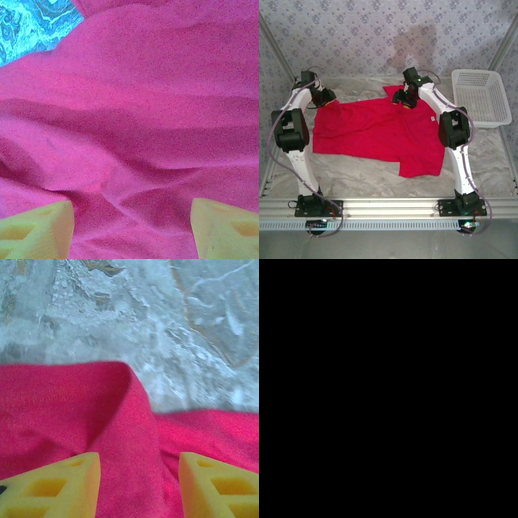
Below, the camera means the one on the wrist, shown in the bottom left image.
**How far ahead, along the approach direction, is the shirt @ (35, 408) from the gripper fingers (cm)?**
It's 3.7 cm.

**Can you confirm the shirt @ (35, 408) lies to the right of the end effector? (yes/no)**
no

